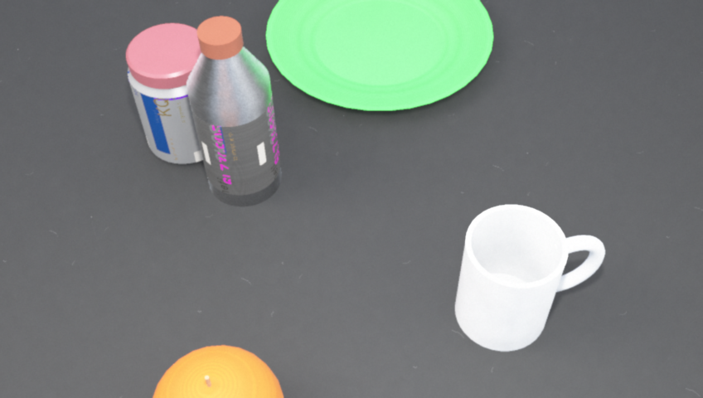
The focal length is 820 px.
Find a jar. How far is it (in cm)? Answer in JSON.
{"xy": [165, 89], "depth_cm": 62.7}
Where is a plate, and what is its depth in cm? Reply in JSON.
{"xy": [380, 49], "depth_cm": 77.6}
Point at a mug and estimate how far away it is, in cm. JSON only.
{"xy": [517, 259], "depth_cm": 60.0}
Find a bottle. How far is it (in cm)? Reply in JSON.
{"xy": [234, 116], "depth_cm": 58.5}
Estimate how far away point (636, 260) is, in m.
0.629
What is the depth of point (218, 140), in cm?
60.6
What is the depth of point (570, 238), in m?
0.553
